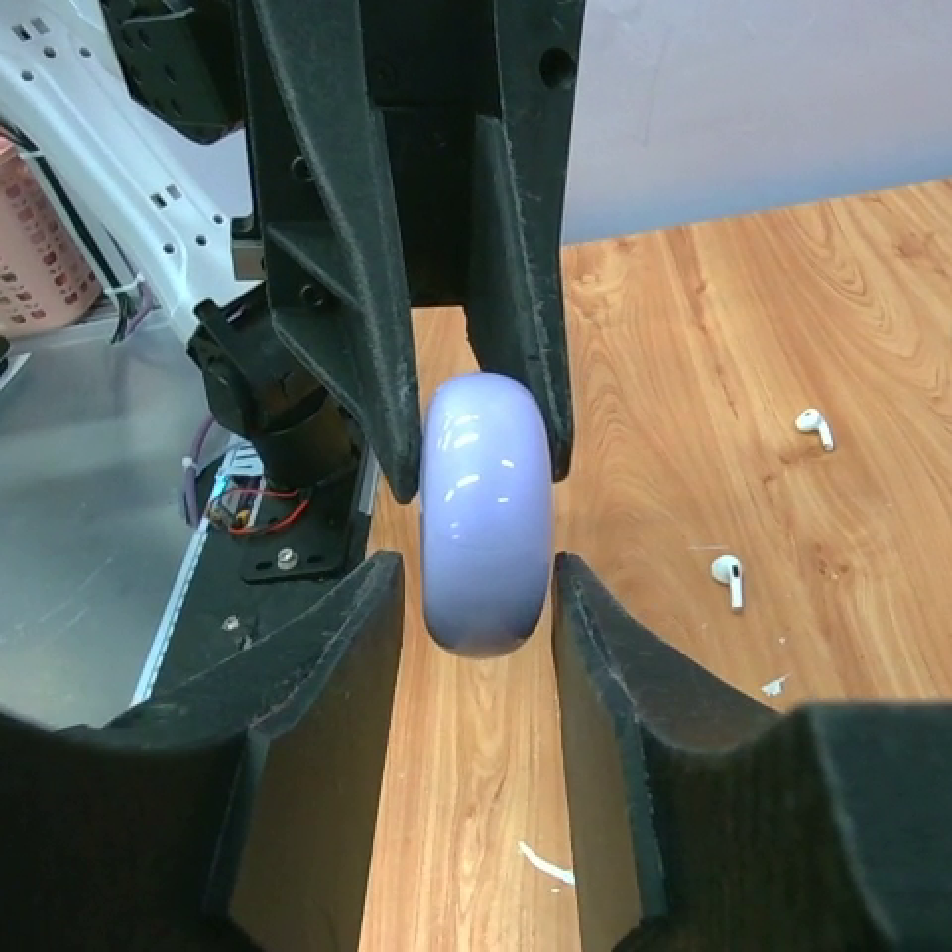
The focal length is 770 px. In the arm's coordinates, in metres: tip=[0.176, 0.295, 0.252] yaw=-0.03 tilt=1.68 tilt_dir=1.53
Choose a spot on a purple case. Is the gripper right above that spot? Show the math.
Purple case: pixel (486, 476)
Going straight down, the gripper lands at: (476, 572)
Offset right in the image ≈ 0.009 m
Offset up in the image ≈ -0.013 m, ignoring height (the point only appears above the landing spot because of the viewpoint)
Image right, in the arm's axes = (cos(yaw), sin(yaw)) = (cos(-0.03), sin(-0.03)) = (1.000, -0.030)
Image up, in the arm's axes = (-sin(yaw), cos(yaw)) = (0.030, 1.000)
Move = offset right * image right + offset up * image up = 0.009 * (1.000, -0.030) + (-0.013) * (0.030, 1.000) = (0.009, -0.013) m
New position = tip + move = (0.176, 0.295) + (0.009, -0.013) = (0.185, 0.282) m
Length of the move = sqrt(0.009^2 + (-0.013)^2) = 0.016 m
Lined up (within 0.02 m)? 0.016 < 0.02, so yes
